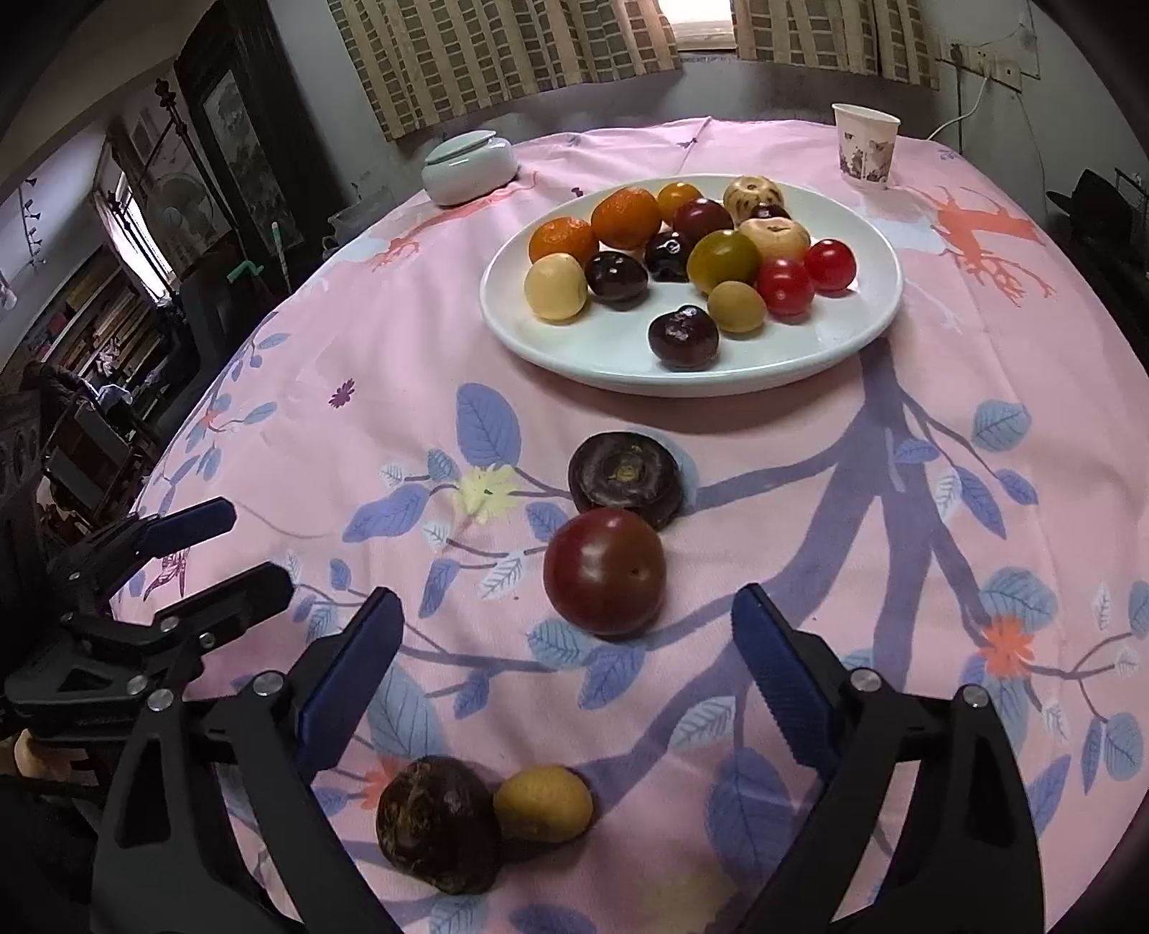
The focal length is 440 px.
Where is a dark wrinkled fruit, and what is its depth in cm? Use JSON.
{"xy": [616, 468], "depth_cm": 16.4}
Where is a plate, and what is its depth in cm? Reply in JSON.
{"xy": [600, 348], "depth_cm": 22.7}
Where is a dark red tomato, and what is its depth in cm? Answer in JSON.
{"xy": [831, 264], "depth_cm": 19.4}
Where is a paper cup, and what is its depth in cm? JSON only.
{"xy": [867, 156], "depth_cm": 27.0}
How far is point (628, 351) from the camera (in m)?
0.221
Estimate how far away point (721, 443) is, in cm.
18.0
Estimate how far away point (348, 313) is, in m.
0.379
